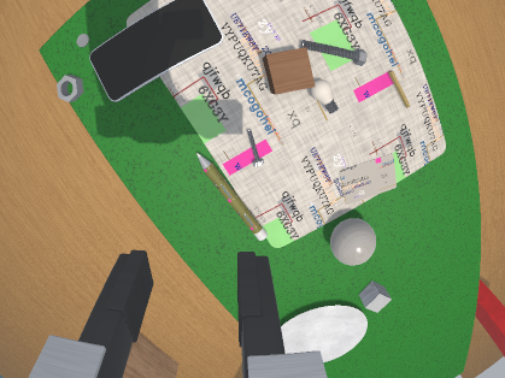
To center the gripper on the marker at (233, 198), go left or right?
right
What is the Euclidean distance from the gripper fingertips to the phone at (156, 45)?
26.9 cm
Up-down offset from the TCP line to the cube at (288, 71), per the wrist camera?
9.3 cm up
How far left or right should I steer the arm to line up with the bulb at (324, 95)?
12.6 cm right
